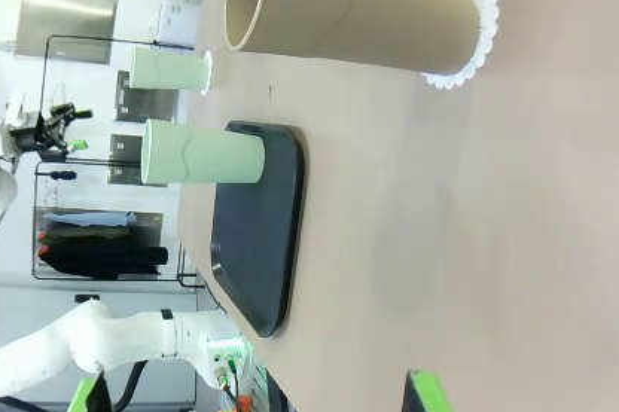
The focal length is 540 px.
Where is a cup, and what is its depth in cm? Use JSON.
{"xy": [179, 155], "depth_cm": 67.7}
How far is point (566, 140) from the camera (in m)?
0.26
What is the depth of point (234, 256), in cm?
82.9
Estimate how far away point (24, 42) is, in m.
3.92
